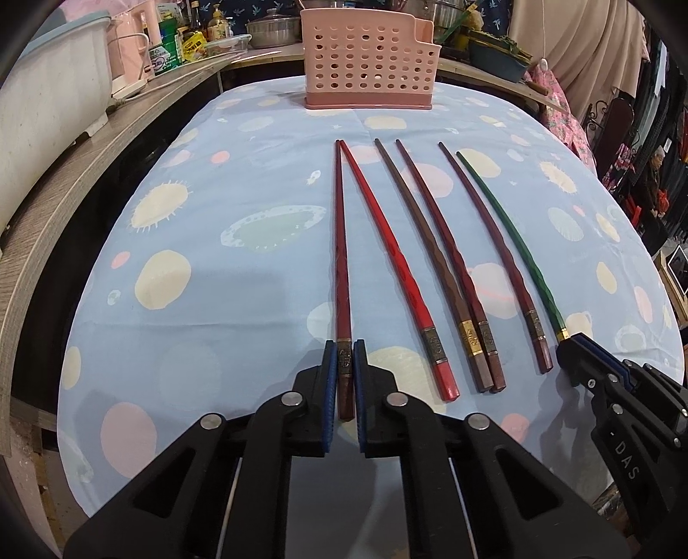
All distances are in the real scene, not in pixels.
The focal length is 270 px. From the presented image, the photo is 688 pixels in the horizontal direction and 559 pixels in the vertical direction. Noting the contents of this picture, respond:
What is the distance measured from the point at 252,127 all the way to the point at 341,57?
0.466 feet

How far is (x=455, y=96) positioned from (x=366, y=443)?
1.756 ft

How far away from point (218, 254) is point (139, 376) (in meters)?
0.094

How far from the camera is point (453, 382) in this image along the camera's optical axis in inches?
4.53

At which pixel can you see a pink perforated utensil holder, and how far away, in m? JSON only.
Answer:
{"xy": [370, 60], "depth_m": 0.247}

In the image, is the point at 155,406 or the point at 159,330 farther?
the point at 159,330

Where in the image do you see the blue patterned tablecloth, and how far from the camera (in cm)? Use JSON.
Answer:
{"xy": [240, 180], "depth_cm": 20.2}

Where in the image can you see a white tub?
(46, 98)

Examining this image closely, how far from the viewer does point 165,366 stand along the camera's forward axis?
0.116 metres

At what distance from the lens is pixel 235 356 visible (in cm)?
12.3

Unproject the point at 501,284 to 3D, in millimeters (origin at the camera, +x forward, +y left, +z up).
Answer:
(151, -102, -3)

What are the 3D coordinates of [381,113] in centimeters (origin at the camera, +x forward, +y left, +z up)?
(28.6, -4.6, 20.9)

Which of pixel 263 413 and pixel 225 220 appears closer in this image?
pixel 263 413

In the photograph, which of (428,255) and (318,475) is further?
(428,255)

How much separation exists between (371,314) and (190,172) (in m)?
0.221

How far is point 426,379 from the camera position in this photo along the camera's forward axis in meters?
0.119

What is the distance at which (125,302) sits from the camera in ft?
0.445

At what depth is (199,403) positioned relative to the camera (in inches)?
4.24

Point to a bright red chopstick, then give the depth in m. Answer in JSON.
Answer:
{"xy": [395, 258], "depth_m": 0.157}

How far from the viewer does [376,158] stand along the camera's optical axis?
22.1 cm

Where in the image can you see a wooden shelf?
(86, 172)

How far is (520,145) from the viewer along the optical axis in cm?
27.5
